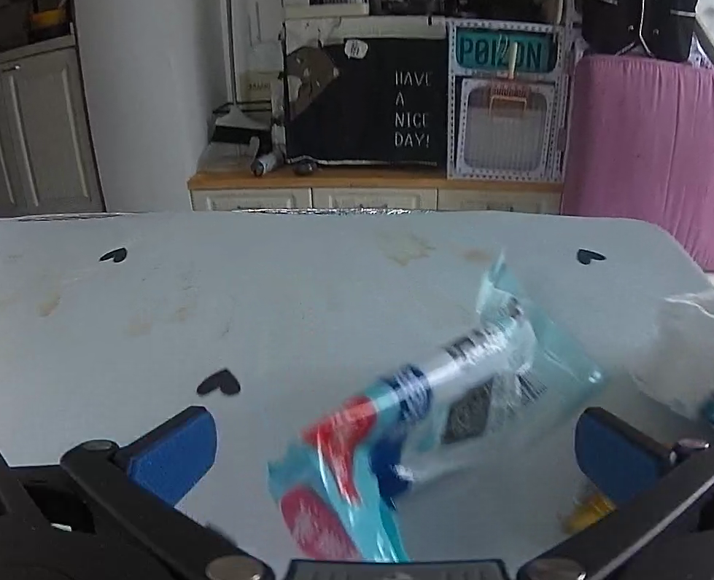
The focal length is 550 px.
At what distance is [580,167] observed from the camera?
1.647 meters

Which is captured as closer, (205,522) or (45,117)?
(205,522)

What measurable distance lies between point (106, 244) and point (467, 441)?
15.31 inches

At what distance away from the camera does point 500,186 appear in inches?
75.61

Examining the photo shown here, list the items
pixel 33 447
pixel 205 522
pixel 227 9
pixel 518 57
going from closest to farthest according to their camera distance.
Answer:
pixel 205 522
pixel 33 447
pixel 518 57
pixel 227 9

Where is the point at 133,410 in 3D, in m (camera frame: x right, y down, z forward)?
(-0.130, 0.069, 0.289)

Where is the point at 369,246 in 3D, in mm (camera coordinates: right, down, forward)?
(10, -35, 445)

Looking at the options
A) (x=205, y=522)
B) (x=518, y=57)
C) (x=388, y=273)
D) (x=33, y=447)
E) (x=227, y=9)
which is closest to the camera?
(x=205, y=522)

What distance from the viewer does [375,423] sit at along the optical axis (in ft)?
0.594

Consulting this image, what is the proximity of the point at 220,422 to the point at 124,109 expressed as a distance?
6.559ft

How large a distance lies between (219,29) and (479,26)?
112.9cm

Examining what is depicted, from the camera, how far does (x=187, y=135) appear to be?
200.9 centimetres

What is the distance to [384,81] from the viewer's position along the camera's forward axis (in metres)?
1.846

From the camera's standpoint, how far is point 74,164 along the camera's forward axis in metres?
2.088

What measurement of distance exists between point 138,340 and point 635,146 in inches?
66.34

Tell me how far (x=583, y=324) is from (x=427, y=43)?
1.658 meters

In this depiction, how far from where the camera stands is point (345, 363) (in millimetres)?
319

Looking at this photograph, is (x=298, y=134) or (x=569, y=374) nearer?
(x=569, y=374)

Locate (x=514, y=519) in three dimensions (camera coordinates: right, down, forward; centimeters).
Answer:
(6.8, 10.2, 21.8)

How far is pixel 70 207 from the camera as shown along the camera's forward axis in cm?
220.7

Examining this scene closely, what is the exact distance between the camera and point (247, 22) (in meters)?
2.112

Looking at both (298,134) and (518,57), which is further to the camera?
(298,134)

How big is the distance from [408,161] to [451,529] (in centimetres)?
186.0
